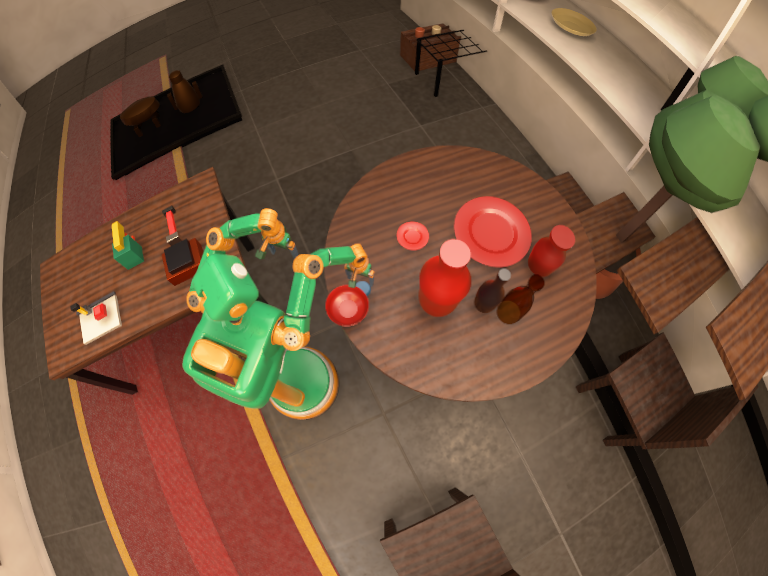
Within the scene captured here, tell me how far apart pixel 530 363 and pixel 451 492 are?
94.7 cm

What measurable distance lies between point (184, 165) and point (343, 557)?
3024 millimetres

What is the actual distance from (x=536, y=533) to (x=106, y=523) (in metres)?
2.761

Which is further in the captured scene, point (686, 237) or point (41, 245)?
point (41, 245)

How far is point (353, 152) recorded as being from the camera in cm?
285.0

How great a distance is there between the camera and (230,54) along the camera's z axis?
3.381m

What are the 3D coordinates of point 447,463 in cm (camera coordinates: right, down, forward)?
(36.1, 99.7, 207.8)

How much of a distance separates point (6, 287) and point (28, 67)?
3.561 metres

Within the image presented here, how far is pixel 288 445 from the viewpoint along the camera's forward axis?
2.111 meters

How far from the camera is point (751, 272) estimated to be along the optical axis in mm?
1555

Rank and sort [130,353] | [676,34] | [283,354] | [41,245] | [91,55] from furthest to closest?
[91,55] → [41,245] → [130,353] → [676,34] → [283,354]

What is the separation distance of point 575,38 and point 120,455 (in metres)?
4.221

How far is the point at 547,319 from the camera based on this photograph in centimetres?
156.9

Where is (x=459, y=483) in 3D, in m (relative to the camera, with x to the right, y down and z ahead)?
(0.429, 1.112, 2.035)

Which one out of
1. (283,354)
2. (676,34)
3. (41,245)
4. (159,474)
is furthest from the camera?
(41,245)

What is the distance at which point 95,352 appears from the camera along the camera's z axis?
1.486 meters

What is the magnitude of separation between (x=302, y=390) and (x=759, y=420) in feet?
10.787

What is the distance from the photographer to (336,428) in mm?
2152

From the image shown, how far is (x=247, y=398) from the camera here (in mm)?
1097

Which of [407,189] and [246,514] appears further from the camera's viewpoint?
[246,514]

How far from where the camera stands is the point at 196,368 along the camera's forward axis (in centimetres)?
113.1

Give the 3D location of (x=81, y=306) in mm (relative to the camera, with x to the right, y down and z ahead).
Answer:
(-1504, 92, 1565)

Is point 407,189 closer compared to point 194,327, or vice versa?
point 407,189
